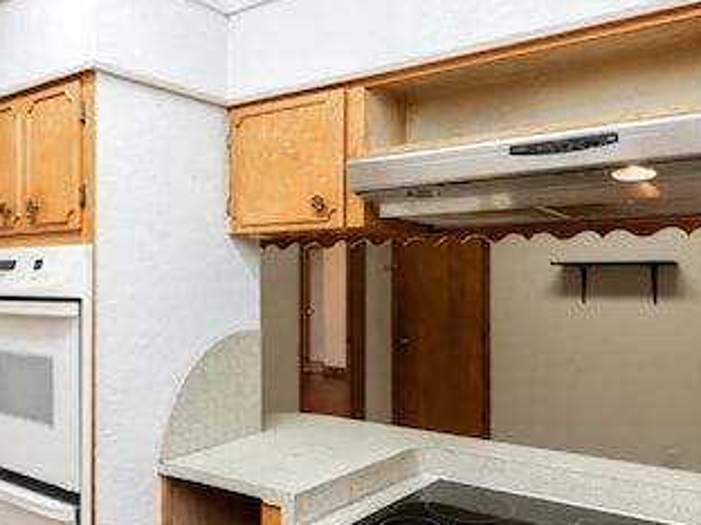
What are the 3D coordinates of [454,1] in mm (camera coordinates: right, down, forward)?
(264, -660, 1673)

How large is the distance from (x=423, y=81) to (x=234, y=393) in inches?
44.8

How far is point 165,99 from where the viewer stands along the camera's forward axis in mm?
1924

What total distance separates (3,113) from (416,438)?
1661mm

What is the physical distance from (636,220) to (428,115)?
667mm

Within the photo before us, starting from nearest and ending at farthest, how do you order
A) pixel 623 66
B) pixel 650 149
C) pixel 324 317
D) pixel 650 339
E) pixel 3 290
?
pixel 650 149 < pixel 623 66 < pixel 3 290 < pixel 650 339 < pixel 324 317

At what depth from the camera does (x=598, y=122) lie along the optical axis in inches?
55.9

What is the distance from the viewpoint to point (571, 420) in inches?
159

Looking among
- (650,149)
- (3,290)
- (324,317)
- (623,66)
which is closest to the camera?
(650,149)

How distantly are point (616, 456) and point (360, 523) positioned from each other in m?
2.67

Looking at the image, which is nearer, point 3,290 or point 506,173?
point 506,173

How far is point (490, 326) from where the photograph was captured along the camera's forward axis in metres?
4.38

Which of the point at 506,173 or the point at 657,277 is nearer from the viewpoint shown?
the point at 506,173

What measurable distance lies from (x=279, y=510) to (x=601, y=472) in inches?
34.9

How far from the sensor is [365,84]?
6.02ft

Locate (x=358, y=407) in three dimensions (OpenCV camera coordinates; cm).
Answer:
(6, 102, 467)

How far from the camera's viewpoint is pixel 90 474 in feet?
5.76

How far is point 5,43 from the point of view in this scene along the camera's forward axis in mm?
1997

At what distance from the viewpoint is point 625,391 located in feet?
12.6

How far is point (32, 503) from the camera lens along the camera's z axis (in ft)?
6.03

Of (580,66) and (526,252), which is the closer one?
(580,66)

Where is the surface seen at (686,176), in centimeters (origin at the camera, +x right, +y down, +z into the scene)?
(70, -18, 139)

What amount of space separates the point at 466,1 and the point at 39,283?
1362mm
